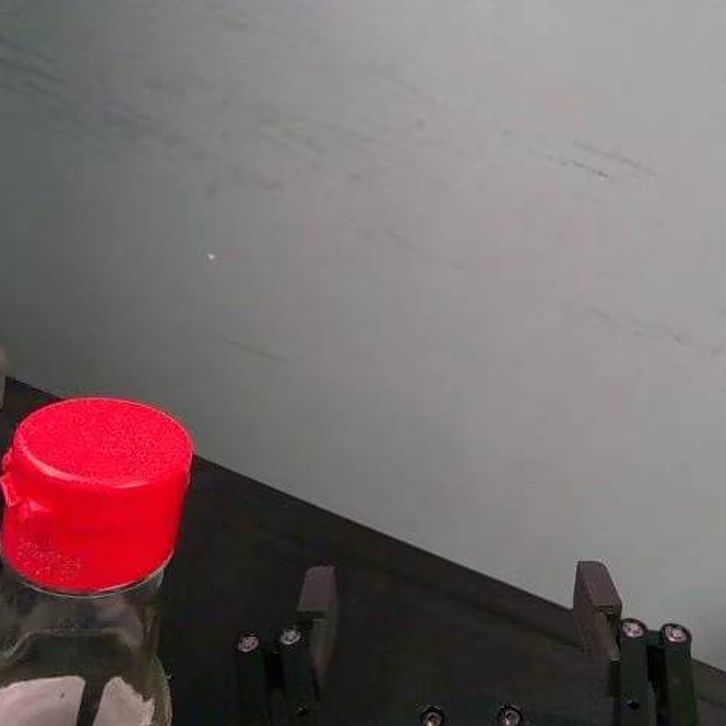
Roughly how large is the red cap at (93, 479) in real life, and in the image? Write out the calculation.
Actual span ≈ 3.5 cm
Edges: (77, 590), (106, 397)
Apparent span = sqrt((106 - 77)^2 + (590 - 397)^2) = 195 px
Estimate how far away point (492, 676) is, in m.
0.31
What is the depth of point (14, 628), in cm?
11.1
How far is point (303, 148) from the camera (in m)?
0.61
